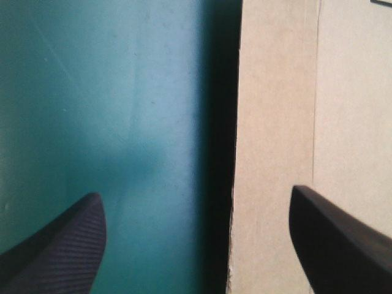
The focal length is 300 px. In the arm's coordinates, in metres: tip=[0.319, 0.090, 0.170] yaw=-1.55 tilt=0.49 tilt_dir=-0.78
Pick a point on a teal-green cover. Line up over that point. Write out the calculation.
Teal-green cover: at (92, 110)
Going straight down, the gripper lands at: (146, 174)
Offset right in the picture ~ -0.034 m
Offset up in the picture ~ 0.045 m
Picture right, in the arm's axes = (cos(yaw), sin(yaw)) = (cos(-1.55), sin(-1.55)) = (0.021, -1.000)
Picture up, in the arm's axes = (-sin(yaw), cos(yaw)) = (1.000, 0.021)
Move = offset right * picture right + offset up * picture up = -0.034 * (0.021, -1.000) + 0.045 * (1.000, 0.021) = (0.044, 0.035) m
New position = tip + move = (0.319, 0.090) + (0.044, 0.035) = (0.363, 0.125) m
Length of the move = sqrt(0.044**2 + 0.035**2) = 0.056 m
Lined up to begin with (within 0.02 m)? 0.056 >= 0.02, so no
